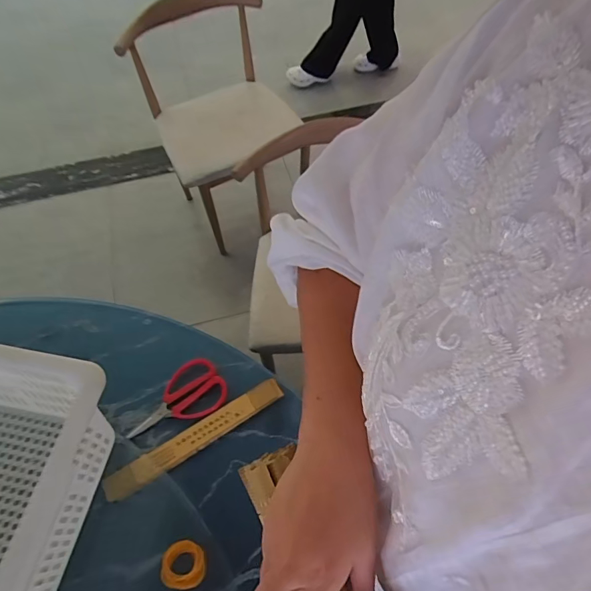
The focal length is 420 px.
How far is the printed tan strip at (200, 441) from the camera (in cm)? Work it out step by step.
Edges: (104, 495), (278, 386)
Actual span ≈ 29.6 cm
Span in the image = √((278 - 104)² + (495 - 386)²) = 205 px
Distance from the camera = focal length × actual span / span in the image = 420 × 29.6 / 205 = 60.6 cm
